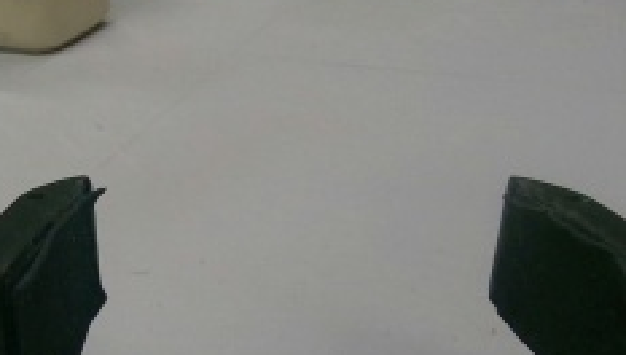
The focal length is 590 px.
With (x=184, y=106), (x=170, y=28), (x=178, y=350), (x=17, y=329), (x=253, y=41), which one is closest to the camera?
(x=17, y=329)

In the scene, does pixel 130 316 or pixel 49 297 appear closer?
pixel 49 297

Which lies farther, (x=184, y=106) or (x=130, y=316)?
(x=184, y=106)

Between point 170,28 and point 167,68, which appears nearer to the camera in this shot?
point 167,68

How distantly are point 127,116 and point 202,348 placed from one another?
161mm

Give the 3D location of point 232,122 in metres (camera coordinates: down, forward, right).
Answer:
(-0.027, 0.288, -0.040)

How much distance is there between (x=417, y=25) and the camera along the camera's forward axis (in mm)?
383

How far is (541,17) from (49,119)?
0.993ft

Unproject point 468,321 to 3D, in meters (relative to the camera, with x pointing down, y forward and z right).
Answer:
(0.044, 0.182, 0.047)

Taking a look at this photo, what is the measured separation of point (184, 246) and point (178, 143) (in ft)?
0.25

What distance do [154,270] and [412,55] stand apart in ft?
0.69

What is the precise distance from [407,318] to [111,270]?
0.10m

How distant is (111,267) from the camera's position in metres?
0.20

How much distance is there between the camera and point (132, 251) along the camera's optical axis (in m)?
0.21

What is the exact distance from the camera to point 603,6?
395mm

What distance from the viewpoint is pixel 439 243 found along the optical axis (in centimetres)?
21.2

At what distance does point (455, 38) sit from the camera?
36.3cm

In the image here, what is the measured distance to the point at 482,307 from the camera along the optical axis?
7.34 inches

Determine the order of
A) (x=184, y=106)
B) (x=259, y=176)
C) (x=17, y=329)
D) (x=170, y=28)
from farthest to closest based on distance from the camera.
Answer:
(x=170, y=28)
(x=184, y=106)
(x=259, y=176)
(x=17, y=329)

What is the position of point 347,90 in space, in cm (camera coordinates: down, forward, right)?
(-4.5, 31.1, 1.7)

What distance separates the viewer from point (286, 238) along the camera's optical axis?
0.703 feet

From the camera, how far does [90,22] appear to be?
392 millimetres

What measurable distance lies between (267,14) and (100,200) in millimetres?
224
